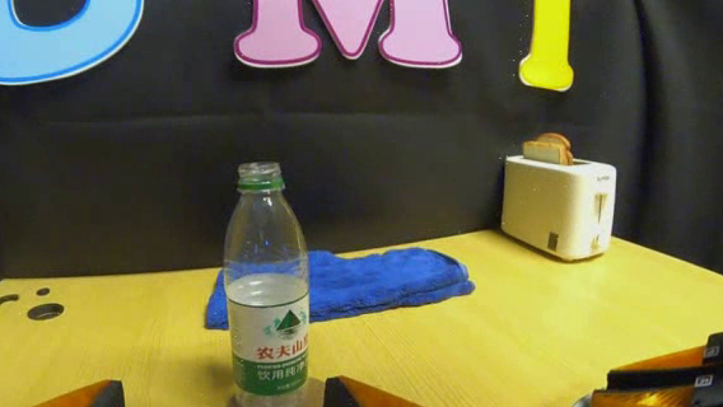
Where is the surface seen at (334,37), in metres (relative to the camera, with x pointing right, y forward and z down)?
(-0.023, 0.518, -0.255)

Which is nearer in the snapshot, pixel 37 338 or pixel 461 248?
pixel 37 338

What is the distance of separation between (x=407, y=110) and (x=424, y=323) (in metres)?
0.355

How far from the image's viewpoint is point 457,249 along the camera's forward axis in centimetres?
66.0

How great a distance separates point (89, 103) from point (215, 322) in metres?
0.360

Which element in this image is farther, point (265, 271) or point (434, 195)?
point (434, 195)

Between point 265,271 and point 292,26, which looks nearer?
point 265,271

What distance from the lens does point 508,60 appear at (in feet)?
2.178

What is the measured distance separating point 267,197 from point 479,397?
0.261m

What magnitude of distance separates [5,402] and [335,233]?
511 mm

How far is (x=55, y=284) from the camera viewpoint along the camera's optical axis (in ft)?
1.555

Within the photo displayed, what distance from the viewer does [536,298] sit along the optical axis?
0.475 m

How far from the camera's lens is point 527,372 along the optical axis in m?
0.336

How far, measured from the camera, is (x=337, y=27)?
51.4 centimetres

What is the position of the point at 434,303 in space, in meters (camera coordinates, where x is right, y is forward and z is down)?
(0.096, 0.482, 0.134)

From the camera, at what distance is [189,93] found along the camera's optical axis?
475 millimetres

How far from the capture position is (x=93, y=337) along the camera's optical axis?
1.189 ft

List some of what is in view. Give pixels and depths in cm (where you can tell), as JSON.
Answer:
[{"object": "clear water bottle", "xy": [267, 296]}, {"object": "white toaster", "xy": [558, 206], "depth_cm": 60.0}, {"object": "folded blue cloth", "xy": [345, 282], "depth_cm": 49.9}]
